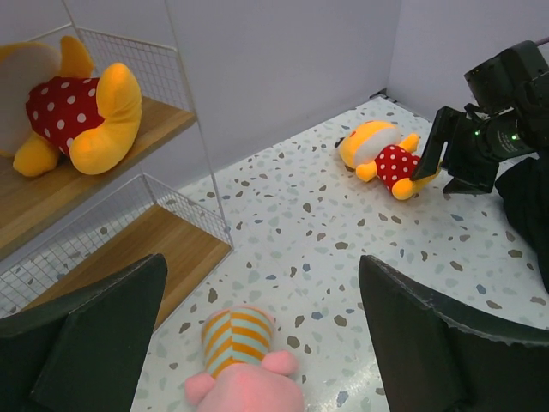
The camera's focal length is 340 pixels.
- the surface at (x=272, y=85)/the surface at (x=291, y=318) farther from lens: the surface at (x=272, y=85)
- camera distance difference the surface at (x=283, y=33) vs the surface at (x=452, y=139): 0.162 m
- the surface at (x=452, y=139) ↔ the surface at (x=291, y=318) distance: 0.339 m
